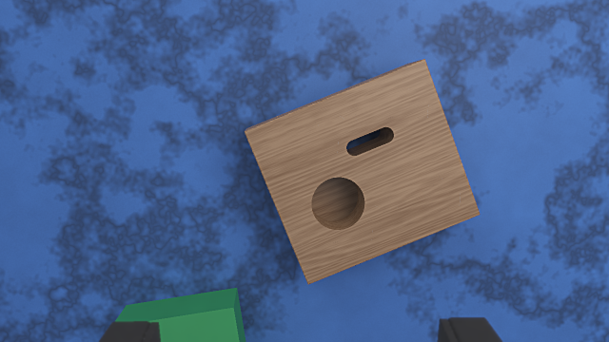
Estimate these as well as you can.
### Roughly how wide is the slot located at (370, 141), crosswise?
1.0cm

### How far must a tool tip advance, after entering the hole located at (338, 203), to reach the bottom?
2.6cm

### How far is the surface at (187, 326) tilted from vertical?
90°

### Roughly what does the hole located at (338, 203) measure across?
3.4cm

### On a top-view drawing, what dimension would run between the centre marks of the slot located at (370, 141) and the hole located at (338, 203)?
4.4cm

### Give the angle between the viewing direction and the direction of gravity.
9°

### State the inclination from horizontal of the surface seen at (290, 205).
0°

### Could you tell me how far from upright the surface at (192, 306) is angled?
0°

